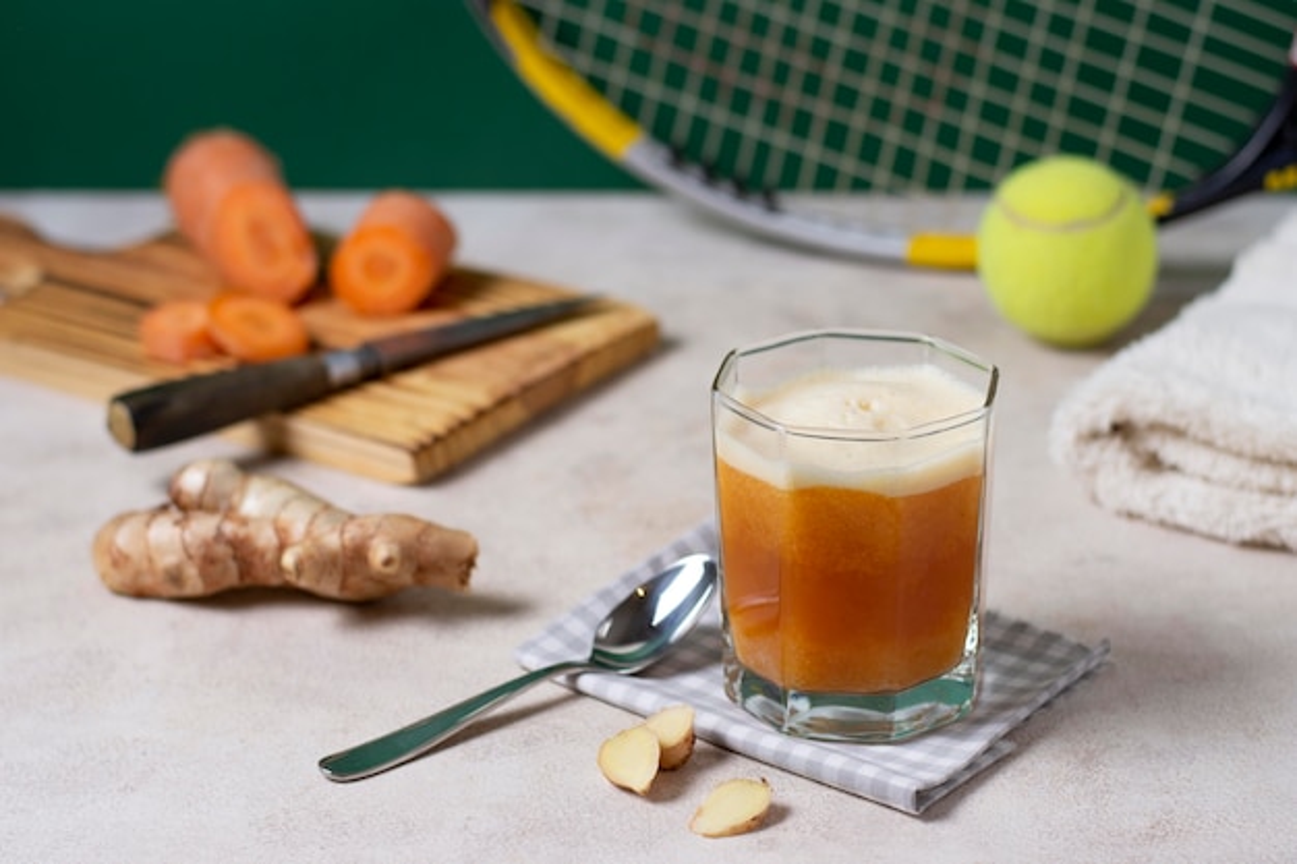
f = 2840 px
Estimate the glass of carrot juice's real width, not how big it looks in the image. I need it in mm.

Around 68 millimetres.

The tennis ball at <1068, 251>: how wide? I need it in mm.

Around 67 millimetres.

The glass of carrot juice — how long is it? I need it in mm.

Around 108 millimetres.

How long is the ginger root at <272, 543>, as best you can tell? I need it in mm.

Around 111 millimetres.

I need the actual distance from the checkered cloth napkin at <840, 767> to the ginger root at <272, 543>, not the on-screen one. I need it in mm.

Around 195 millimetres.

